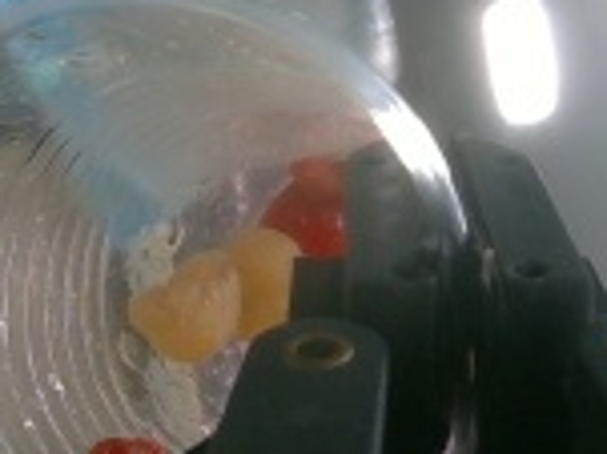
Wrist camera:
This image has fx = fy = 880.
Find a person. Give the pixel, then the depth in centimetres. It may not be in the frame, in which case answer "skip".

skip

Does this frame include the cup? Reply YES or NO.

YES

